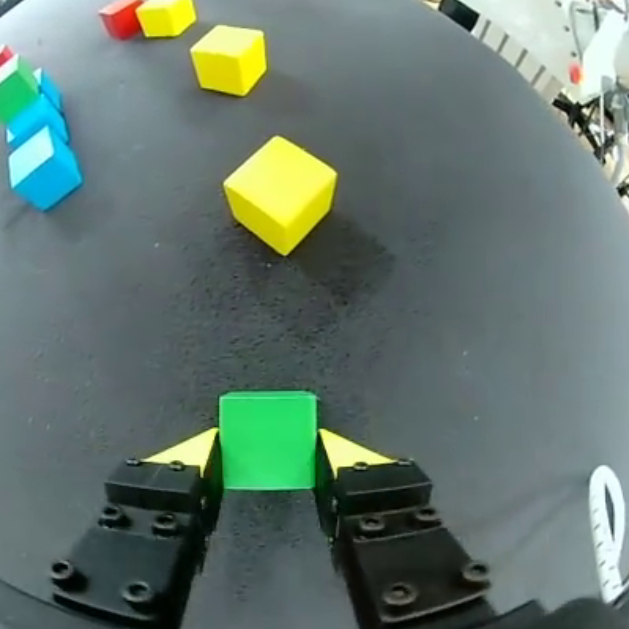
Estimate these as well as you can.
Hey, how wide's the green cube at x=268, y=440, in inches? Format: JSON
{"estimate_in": 1}
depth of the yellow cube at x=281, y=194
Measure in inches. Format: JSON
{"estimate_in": 4}
